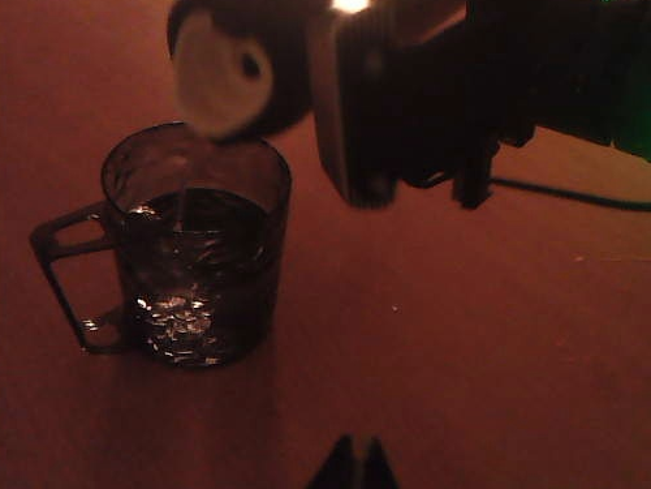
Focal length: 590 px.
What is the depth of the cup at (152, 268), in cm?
27.6
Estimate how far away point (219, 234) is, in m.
0.23
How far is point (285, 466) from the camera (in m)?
0.26
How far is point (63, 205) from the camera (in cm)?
34.0
